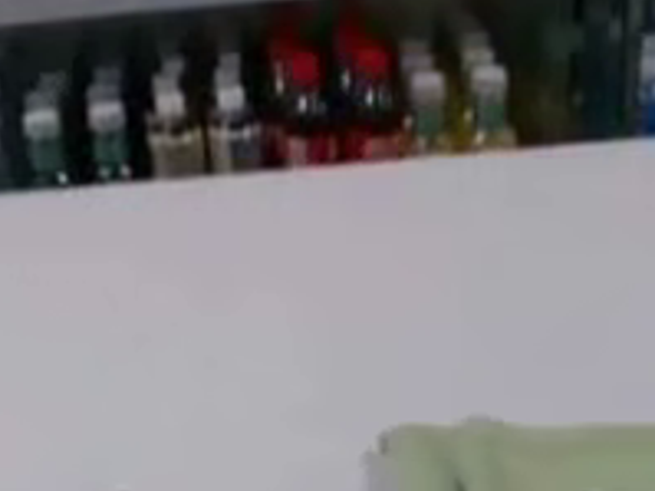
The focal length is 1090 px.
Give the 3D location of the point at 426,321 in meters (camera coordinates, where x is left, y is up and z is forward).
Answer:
(-0.034, -0.026, 0.374)

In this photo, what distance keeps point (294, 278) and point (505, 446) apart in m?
0.116

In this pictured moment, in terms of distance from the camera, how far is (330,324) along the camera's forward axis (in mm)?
377

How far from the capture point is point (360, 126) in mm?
1237

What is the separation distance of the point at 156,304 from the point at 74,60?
1.058 metres

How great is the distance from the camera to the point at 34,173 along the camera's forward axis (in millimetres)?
1254

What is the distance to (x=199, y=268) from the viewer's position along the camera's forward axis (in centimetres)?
41.6

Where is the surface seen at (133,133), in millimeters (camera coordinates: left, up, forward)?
(227, 130, 1263)

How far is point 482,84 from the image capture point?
1232 mm

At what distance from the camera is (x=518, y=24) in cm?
124.0

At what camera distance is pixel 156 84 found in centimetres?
127.0

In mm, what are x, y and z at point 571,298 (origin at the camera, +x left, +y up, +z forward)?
(-85, -18, 381)

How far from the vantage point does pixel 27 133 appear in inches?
47.94

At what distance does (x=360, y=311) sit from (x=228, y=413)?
0.068 m

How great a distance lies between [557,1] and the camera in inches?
44.27

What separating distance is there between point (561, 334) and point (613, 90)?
33.43 inches
